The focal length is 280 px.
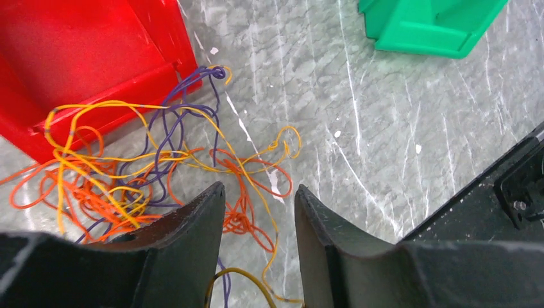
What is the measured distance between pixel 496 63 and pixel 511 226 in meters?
0.217

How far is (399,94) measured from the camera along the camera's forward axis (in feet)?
1.023

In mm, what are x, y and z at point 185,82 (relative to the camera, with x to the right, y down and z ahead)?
(-62, -53, 201)

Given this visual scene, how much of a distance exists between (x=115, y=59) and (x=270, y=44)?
0.444 feet

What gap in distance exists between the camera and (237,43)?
0.838 ft

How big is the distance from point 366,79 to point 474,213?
212mm

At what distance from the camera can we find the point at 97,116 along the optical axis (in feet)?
0.587

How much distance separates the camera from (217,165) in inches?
9.44

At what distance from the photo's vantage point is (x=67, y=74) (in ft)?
0.680

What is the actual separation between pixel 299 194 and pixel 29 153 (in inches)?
6.41

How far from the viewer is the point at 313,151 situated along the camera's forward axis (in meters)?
0.271

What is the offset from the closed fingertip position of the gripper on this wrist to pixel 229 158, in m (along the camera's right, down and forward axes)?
(-0.031, -0.015, 0.094)

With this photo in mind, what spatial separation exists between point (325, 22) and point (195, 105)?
0.164 m

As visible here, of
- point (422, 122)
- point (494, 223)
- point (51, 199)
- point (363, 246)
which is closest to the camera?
point (363, 246)

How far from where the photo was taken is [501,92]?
0.370 meters

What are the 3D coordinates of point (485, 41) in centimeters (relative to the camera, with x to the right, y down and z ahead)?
(28.9, -15.4, 36.8)

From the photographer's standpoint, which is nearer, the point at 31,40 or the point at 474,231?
the point at 31,40

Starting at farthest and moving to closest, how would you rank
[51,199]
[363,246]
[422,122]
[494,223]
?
[494,223]
[422,122]
[51,199]
[363,246]

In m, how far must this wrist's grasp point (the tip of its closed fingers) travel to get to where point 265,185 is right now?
0.103

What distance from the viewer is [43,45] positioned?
0.670ft

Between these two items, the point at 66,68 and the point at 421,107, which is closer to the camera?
the point at 66,68

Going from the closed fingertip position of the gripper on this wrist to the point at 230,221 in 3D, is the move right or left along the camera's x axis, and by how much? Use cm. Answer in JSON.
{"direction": "left", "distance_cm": 2.9}

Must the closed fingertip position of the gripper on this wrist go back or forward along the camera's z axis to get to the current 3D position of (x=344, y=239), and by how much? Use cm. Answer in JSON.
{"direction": "back", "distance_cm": 7.3}

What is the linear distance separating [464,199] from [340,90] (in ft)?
0.674

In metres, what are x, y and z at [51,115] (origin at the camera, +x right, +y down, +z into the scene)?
(-0.132, -0.024, 0.164)

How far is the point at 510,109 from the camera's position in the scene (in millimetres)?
373

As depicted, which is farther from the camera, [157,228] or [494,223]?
[494,223]
